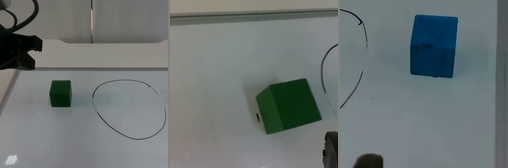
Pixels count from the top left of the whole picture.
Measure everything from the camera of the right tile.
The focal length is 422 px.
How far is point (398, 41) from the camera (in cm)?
52.1
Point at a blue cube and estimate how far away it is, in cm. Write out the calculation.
Location: (434, 45)
Edges: (430, 76), (435, 15)
Apparent span = √((435 - 430)² + (76 - 15)²) = 61 px
Physical span ≈ 6.9 cm
Depth = focal length × physical span / apparent span = 422 × 6.9 / 61 = 47.7 cm
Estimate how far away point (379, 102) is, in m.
0.461
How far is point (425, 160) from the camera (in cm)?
41.0
